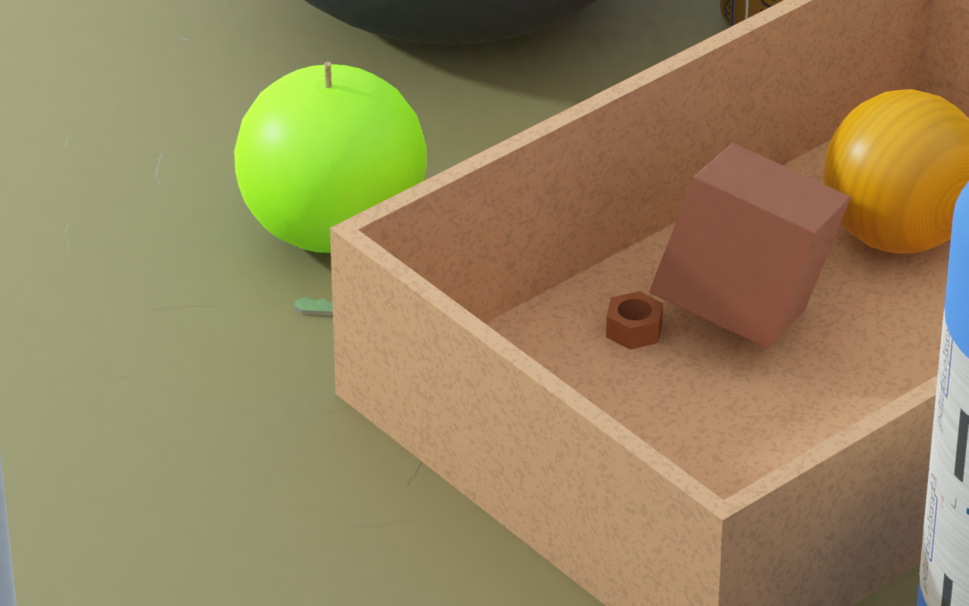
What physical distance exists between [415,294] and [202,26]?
295 mm

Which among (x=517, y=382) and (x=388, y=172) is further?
(x=388, y=172)

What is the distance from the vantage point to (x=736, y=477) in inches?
53.11

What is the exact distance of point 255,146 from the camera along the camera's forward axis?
142.3 centimetres

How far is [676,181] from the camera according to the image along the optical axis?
1.452 meters

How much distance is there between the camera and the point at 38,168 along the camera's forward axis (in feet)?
4.911

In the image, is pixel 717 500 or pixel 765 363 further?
pixel 765 363

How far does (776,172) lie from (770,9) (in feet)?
0.259

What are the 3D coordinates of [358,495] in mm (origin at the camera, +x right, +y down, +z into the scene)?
(-44, 67, 1347)

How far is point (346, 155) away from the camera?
141.1 centimetres

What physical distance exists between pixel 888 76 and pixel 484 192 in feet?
0.694

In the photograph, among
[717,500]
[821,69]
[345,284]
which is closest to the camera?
[717,500]

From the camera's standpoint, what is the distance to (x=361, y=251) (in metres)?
1.333

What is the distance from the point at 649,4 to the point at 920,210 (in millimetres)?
215

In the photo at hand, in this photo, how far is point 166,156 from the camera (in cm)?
150.3

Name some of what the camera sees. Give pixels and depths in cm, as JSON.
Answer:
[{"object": "cube", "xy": [749, 245], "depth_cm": 137.0}]

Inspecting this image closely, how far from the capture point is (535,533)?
1319 millimetres

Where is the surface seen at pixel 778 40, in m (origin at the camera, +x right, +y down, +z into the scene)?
(0.111, -0.099, 1.451)
